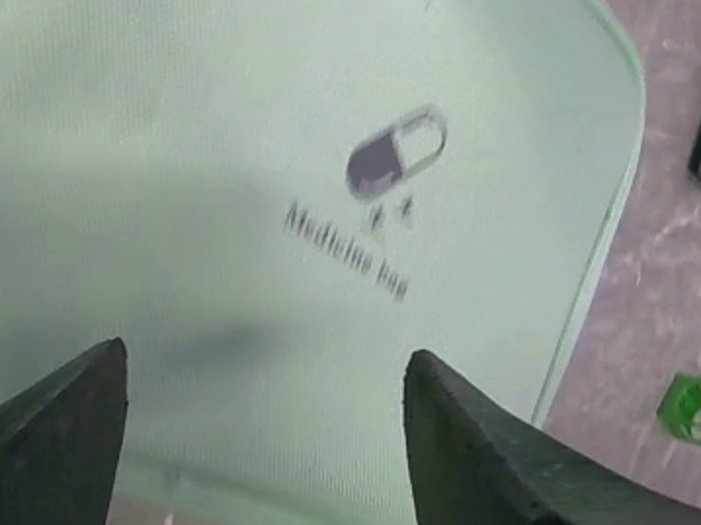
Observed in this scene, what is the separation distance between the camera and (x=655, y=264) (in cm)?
53.7

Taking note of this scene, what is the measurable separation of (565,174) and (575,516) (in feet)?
0.808

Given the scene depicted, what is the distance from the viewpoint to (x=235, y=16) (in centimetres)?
20.9

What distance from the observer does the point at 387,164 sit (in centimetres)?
24.5

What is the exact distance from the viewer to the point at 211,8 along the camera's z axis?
20.5 cm

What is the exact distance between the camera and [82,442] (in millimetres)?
113

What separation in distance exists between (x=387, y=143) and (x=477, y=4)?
2.44 inches

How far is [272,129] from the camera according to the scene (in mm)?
220

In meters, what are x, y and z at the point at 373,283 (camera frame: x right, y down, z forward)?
(0.007, 0.007, 0.248)

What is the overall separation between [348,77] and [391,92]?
0.68 inches

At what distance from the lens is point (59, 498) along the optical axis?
0.336 ft

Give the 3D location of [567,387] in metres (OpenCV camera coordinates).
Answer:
(0.135, 0.078, 0.487)

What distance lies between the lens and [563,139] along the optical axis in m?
0.300

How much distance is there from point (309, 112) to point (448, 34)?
62 mm

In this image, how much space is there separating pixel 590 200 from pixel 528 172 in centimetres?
4.2

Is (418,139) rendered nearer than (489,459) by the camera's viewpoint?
No

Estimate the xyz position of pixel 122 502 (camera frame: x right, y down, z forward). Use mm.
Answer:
(-92, 96, 299)

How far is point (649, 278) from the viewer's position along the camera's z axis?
1.752ft

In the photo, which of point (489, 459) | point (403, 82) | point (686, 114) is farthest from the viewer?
point (686, 114)

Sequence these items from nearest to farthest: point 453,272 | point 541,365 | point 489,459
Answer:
1. point 489,459
2. point 453,272
3. point 541,365

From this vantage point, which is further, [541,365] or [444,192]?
[541,365]

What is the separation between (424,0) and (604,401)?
0.352 metres

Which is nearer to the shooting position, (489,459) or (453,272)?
(489,459)
